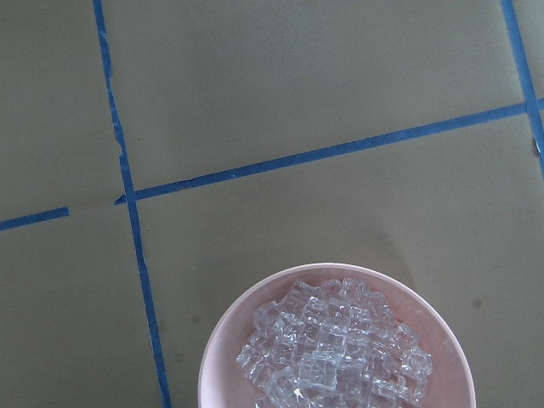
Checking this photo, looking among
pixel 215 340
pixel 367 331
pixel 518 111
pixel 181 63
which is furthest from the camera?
pixel 181 63

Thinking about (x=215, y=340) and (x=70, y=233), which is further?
(x=70, y=233)

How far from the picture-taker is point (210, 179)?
40.8cm

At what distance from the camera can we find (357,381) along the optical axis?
0.34 metres

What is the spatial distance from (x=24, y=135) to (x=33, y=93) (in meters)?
0.05

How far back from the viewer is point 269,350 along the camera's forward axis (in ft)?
1.16

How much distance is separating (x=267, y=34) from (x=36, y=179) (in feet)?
0.97

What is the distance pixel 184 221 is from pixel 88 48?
0.720 ft

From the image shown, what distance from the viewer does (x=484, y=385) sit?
0.37 m

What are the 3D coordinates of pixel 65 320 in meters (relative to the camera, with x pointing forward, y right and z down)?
(0.426, -0.226, 0.128)

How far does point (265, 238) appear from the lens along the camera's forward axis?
0.40m

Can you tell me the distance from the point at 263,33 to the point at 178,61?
0.09m

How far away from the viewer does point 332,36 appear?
39.4cm

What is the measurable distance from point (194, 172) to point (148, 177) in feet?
0.17

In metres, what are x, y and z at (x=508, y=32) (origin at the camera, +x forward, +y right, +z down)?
(0.372, 0.224, -0.162)

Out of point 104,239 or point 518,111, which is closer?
point 518,111

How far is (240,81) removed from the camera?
1.330 ft

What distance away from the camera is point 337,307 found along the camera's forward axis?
0.34 m

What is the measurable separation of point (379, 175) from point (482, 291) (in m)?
0.14

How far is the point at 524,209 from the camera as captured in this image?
0.37 meters

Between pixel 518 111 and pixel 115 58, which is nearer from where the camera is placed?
pixel 518 111

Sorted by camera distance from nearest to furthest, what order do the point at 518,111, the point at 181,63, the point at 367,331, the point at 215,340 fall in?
1. the point at 215,340
2. the point at 367,331
3. the point at 518,111
4. the point at 181,63

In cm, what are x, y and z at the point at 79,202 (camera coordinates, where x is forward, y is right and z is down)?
(42.7, -21.0, 0.0)
